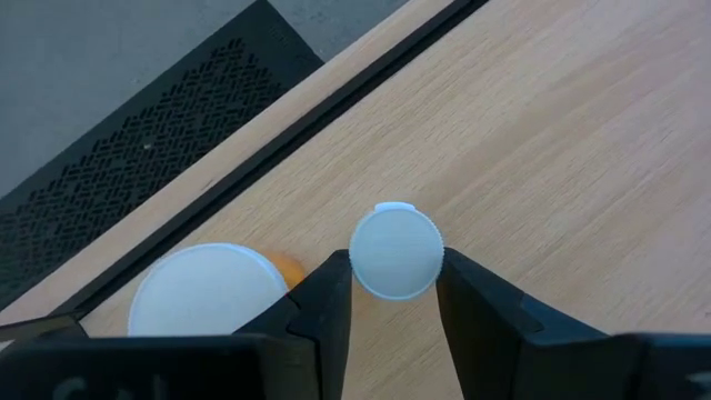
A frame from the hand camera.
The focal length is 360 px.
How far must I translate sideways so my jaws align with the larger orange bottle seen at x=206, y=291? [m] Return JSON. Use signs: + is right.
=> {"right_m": -0.052}
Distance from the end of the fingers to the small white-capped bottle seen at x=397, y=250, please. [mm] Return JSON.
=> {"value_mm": 15}
